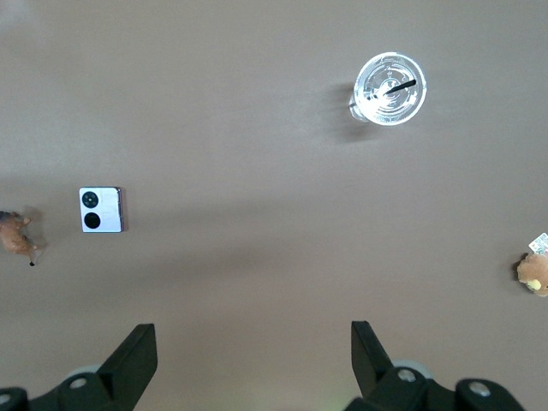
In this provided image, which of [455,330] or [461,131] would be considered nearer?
[461,131]

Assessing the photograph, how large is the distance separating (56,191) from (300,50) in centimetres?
53.2

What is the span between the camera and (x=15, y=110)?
616 mm

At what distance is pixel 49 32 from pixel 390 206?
0.697 m

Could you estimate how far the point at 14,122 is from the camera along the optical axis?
24.42 inches

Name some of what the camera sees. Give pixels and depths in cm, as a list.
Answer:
- lion (14, 232): 62.3 cm
- phone (103, 210): 62.2 cm

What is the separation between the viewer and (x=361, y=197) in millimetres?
615

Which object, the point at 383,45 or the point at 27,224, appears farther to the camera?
the point at 27,224

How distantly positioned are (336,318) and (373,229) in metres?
0.191

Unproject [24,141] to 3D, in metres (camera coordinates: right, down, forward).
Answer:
(-0.480, -0.124, 0.625)

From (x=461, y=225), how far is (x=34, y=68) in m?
0.841

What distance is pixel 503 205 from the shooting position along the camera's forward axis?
60.6cm

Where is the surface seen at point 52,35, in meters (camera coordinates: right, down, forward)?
(-0.403, -0.309, 0.592)

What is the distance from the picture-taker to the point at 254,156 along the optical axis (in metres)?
0.611

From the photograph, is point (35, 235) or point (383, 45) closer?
point (383, 45)

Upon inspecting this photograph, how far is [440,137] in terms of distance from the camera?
591 millimetres

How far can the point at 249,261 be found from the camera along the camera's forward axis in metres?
0.644

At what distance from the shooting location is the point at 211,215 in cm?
63.2
